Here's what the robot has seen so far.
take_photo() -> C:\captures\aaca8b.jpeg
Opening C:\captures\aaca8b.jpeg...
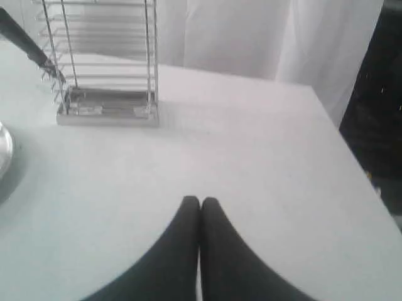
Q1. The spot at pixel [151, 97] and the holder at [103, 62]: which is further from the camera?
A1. the holder at [103, 62]

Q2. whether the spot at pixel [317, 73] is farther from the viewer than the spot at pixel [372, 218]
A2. yes

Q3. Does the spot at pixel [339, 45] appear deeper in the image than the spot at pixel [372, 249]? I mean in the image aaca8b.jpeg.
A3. yes

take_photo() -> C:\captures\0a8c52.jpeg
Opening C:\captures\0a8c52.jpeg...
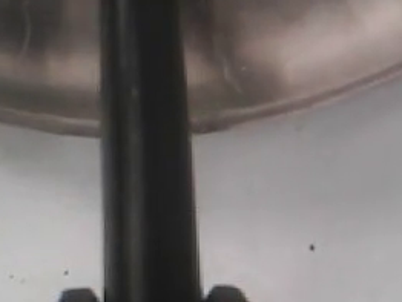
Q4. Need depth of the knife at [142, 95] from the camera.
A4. 116 mm

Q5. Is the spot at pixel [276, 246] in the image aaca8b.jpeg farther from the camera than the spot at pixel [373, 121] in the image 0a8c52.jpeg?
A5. yes

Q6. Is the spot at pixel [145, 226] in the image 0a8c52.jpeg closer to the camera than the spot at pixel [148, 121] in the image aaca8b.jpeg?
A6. yes

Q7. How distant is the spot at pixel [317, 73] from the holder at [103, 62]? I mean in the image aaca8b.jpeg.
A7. 488 mm

